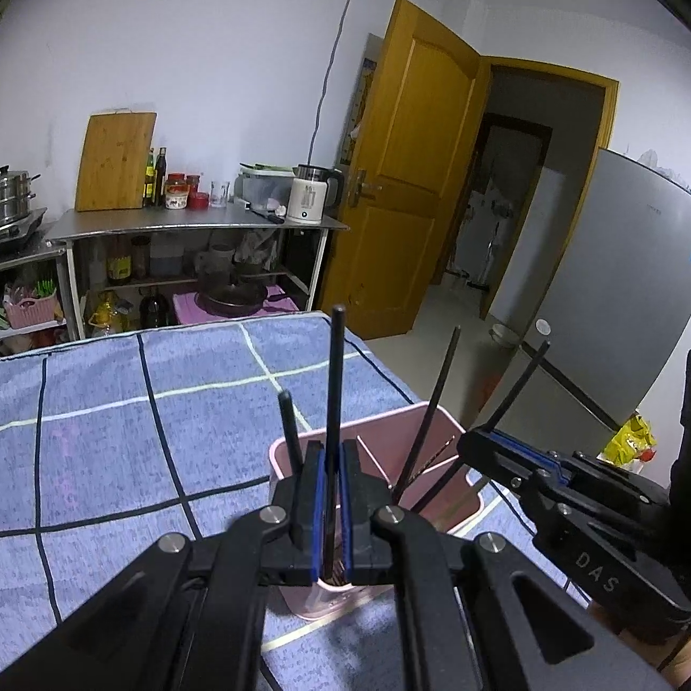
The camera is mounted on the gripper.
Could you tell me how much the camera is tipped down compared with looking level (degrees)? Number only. 32
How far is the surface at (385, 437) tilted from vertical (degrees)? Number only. 14
